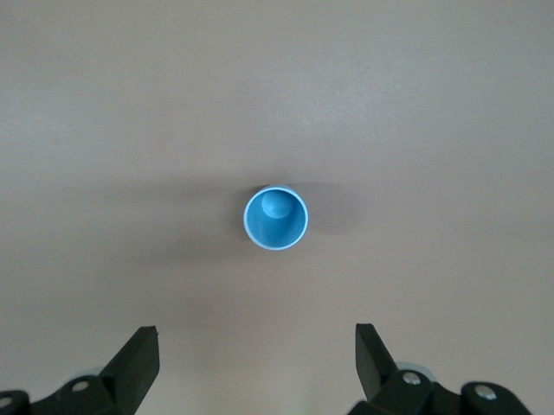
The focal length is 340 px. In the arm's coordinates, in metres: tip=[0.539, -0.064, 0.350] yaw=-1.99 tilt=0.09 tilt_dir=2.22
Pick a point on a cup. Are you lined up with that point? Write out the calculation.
Cup: at (275, 212)
Where the gripper would land: (278, 205)
Gap right in the image ≈ -0.004 m
Gap up in the image ≈ -0.010 m
Image right, in the arm's axes = (cos(yaw), sin(yaw)) = (cos(-1.99), sin(-1.99)) = (-0.407, -0.913)
Image up, in the arm's axes = (-sin(yaw), cos(yaw)) = (0.913, -0.407)
Move = gap right · image right + gap up · image up = -0.004 · (-0.407, -0.913) + (-0.010) · (0.913, -0.407) = (-0.008, 0.008) m
Target = tip + move = (0.539, -0.064) + (-0.008, 0.008) = (0.531, -0.056) m
Distance to move = √((-0.008)² + 0.008²) = 0.011 m
Lined up (within 0.02 m)? 0.011 < 0.02, so yes
